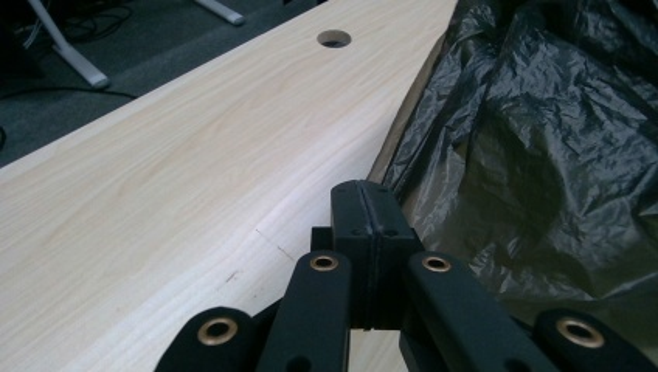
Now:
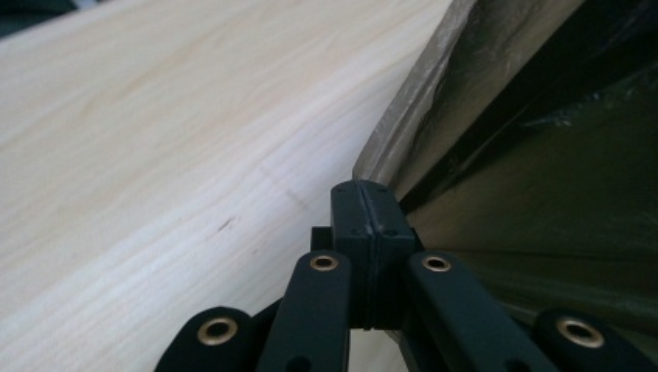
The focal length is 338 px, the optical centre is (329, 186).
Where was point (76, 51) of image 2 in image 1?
[109, 146]
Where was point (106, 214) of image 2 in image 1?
[140, 276]
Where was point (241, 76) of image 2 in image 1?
[238, 156]
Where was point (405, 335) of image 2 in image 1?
on the gripper
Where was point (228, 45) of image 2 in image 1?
[227, 131]
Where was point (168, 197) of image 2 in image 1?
[186, 258]
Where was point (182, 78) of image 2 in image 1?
[192, 161]
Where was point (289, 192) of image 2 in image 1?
[278, 248]
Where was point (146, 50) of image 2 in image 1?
[163, 140]
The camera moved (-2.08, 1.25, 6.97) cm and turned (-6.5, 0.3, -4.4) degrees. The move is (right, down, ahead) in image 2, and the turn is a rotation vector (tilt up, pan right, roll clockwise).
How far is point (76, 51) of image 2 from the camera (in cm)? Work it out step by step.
Same point in image 1: (109, 146)
Lens distortion: small
Corrected for the turn = (109, 146) rotated by (6.5, -0.3, 4.4) degrees = (107, 89)
Parallax in y = 89 - 51 = 38 px
Pixels from centre = 89 - 186 = -97 px
Depth = (focal length * move down - pixels from centre * move ahead) / parallax = (338 * 1.25 - (-97) * 6.97) / 38 = (422.5 - (-676.09)) / 38 = 1098.59 / 38 = 28.9 cm
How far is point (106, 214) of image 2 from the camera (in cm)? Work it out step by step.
Same point in image 1: (140, 276)
Lens distortion: small
Corrected for the turn = (140, 276) rotated by (6.5, -0.3, 4.4) degrees = (137, 222)
Parallax in x = 137 - 106 = 31 px
Pixels from centre = 137 - 329 = -192 px
Depth = (focal length * move right - pixels from centre * move ahead) / parallax = (338 * (-2.08) - (-192) * 6.97) / 31 = (-703.04 - (-1338.24)) / 31 = 635.2 / 31 = 20.5 cm
